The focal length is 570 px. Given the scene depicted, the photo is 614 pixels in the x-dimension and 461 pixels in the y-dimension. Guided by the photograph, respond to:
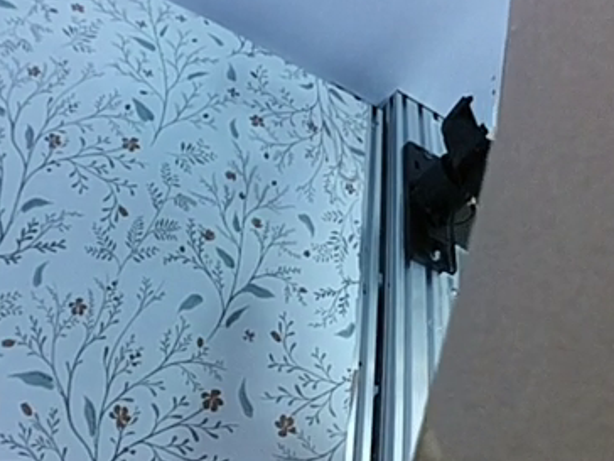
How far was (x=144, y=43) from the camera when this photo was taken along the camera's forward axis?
61.5 centimetres

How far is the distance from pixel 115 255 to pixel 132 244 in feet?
0.07

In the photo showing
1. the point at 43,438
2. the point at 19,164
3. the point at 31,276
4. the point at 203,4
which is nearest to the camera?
the point at 43,438

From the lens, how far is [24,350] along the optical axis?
1.208 feet

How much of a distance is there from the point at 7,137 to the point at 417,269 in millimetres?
441

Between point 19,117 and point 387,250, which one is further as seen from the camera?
point 387,250

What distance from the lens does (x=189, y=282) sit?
1.553 feet

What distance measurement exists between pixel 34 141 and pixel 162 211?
13.3cm

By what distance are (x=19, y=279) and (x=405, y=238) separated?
16.28 inches

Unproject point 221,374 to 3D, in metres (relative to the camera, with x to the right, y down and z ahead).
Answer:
(-0.067, 0.113, 0.441)

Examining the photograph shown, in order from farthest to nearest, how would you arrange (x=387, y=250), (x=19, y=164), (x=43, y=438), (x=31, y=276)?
(x=387, y=250), (x=19, y=164), (x=31, y=276), (x=43, y=438)

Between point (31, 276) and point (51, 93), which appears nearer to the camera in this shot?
point (31, 276)

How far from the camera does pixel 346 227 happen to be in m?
0.61

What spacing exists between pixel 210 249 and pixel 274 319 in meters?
0.08

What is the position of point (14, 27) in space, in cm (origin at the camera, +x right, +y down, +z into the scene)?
(-30.9, -20.8, 52.5)

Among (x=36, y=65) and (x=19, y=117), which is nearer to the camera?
(x=19, y=117)

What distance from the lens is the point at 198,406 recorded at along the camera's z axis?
0.41m

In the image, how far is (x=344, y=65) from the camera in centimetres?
81.5

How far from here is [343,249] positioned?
588 millimetres

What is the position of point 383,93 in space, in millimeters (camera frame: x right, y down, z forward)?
(115, -206, 846)

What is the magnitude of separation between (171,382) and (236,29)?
21.41 inches

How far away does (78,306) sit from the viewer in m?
0.41

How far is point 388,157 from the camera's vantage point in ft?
2.42
